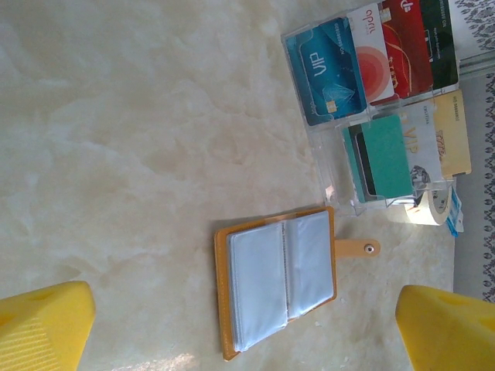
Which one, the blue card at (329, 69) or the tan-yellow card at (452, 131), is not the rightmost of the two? The blue card
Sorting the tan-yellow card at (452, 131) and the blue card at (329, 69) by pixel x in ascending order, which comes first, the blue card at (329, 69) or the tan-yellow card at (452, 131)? The blue card
